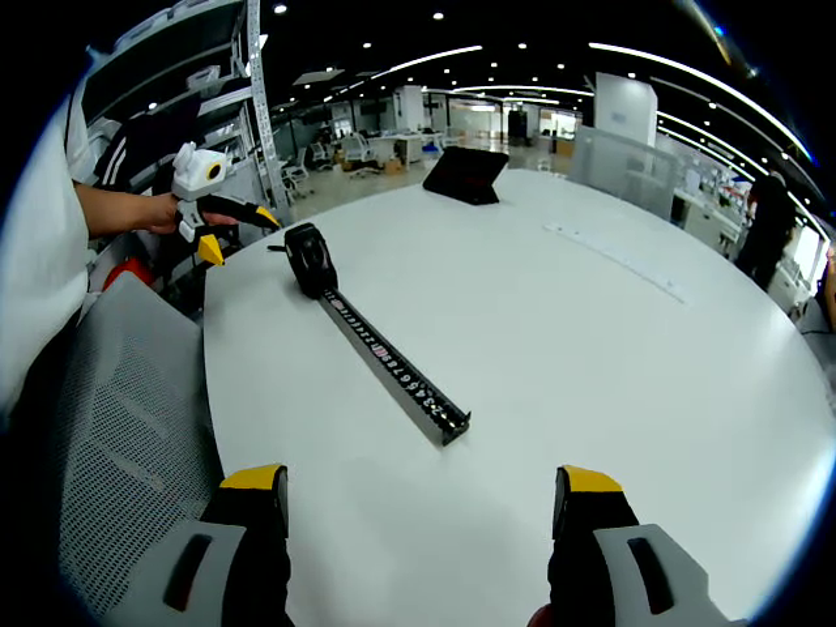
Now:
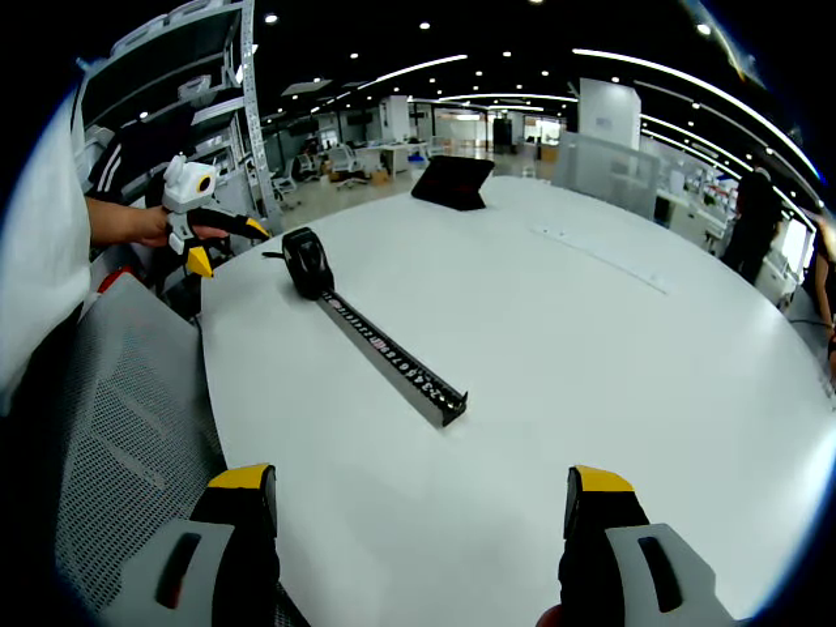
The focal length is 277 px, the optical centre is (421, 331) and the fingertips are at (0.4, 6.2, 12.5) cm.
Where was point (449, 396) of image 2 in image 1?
[451, 414]
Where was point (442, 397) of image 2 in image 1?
[444, 415]
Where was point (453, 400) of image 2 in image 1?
[456, 418]
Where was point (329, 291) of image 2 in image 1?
[332, 291]
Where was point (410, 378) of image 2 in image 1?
[411, 391]
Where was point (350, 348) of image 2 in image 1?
[352, 352]
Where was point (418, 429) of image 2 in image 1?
[419, 445]
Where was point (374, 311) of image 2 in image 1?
[377, 313]
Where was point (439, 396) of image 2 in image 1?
[441, 413]
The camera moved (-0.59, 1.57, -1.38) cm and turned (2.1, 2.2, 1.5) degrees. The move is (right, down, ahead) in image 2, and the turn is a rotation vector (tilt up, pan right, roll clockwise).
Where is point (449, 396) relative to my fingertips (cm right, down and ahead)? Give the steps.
Match in image 1: (451, 414)
Lens distortion: small
Corrected for the turn = (451, 414) rotated by (-2.1, -2.2, -1.5) degrees = (443, 424)
Disparity in y = 424 − 396 = 28 px
Pixels from centre = 424 − 331 = 93 px
Depth = (focal length × move down − pixels from centre × move ahead) ÷ disparity = (277 × 1.57 − 93 × (-1.38)) ÷ 28 = (434.89 − (-128.34)) ÷ 28 = 563.23 ÷ 28 = 20.1 cm
Right of the camera = (x − centre x) × depth ÷ focal length = (449 − 421) × 20.1 ÷ 277 = 2.0 cm
Down from the camera = (y − centre y) × depth ÷ focal length = (396 − 331) × 20.1 ÷ 277 = 4.7 cm
From the fingertips = (right, down, depth) − fingertips = (2.0, 4.7, 20.1) − (0.4, 6.2, 12.5) = (1.6, -1.5, 7.6) cm
Between the fingers? no
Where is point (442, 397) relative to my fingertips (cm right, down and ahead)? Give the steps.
Match in image 1: (444, 415)
Lens distortion: small
Corrected for the turn = (444, 415) rotated by (-2.1, -2.2, -1.5) degrees = (436, 425)
Disparity in y = 425 − 397 = 28 px
Pixels from centre = 425 − 331 = 94 px
Depth = (focal length × move down − pixels from centre × move ahead) ÷ disparity = (277 × 1.57 − 94 × (-1.38)) ÷ 28 = (434.89 − (-129.72)) ÷ 28 = 564.61 ÷ 28 = 20.2 cm
Right of the camera = (x − centre x) × depth ÷ focal length = (442 − 421) × 20.2 ÷ 277 = 1.5 cm
Down from the camera = (y − centre y) × depth ÷ focal length = (397 − 331) × 20.2 ÷ 277 = 4.8 cm
From the fingertips = (right, down, depth) − fingertips = (1.5, 4.8, 20.2) − (0.4, 6.2, 12.5) = (1.1, -1.4, 7.7) cm
Between the fingers? no
